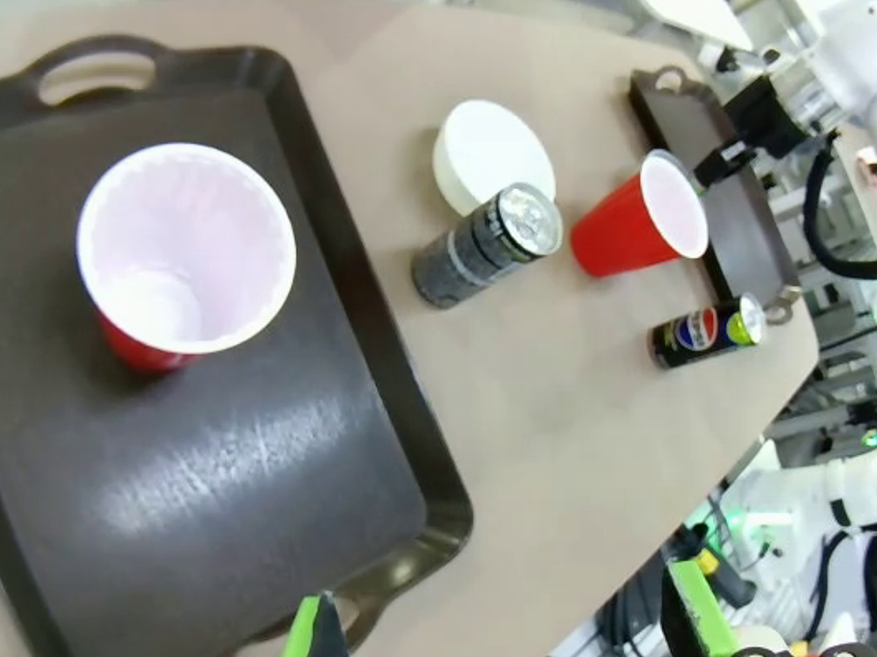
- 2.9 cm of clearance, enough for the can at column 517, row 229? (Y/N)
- N
